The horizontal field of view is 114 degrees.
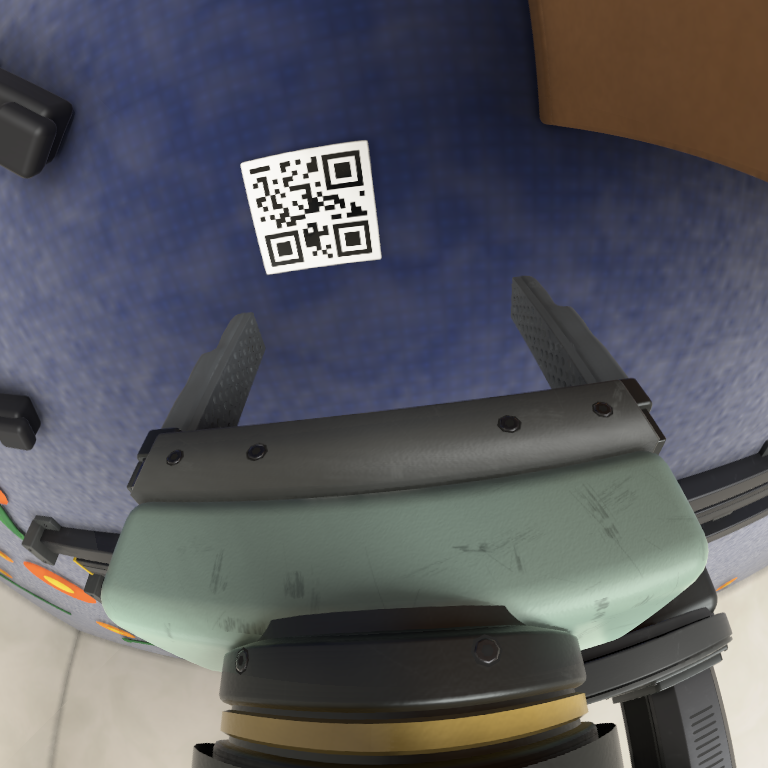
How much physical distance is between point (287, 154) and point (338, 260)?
0.073 meters

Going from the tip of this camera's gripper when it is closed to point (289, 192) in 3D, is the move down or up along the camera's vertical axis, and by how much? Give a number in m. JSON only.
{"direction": "up", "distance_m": 0.081}

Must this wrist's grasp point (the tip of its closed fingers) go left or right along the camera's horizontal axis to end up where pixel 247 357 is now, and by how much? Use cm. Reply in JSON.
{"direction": "left", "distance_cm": 5.4}

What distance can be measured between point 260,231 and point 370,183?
0.239 feet

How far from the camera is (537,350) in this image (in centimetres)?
13.3

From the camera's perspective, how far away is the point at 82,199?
0.187m

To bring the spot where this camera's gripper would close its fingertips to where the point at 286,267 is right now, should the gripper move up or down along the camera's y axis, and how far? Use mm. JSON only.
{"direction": "up", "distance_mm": 43}

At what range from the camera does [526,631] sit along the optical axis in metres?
0.040

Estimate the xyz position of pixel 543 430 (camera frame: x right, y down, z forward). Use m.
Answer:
(0.030, 0.009, 0.069)

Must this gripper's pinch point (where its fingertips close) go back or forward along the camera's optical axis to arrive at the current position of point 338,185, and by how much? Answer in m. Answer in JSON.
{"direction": "forward", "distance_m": 0.039}

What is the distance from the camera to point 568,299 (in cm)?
25.2

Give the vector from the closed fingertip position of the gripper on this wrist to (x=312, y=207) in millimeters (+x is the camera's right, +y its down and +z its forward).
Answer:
(-42, -73, 47)

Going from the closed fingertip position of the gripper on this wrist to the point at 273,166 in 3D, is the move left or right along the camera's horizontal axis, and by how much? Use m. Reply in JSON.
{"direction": "left", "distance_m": 0.063}

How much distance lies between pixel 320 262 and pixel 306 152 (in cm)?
7.0

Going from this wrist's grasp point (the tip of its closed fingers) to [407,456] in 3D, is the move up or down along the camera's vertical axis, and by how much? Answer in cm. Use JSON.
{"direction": "down", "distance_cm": 4.4}

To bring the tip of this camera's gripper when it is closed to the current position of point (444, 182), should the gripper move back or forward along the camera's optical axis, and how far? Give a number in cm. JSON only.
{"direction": "forward", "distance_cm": 4.2}

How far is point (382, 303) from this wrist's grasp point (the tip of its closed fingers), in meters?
0.096

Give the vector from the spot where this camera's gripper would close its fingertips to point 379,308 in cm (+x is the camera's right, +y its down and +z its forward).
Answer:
(-0.3, -2.0, 9.5)

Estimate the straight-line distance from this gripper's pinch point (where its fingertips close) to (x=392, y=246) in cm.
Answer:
8.7

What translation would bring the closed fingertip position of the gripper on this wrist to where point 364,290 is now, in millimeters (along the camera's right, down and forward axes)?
(-13, -31, 86)
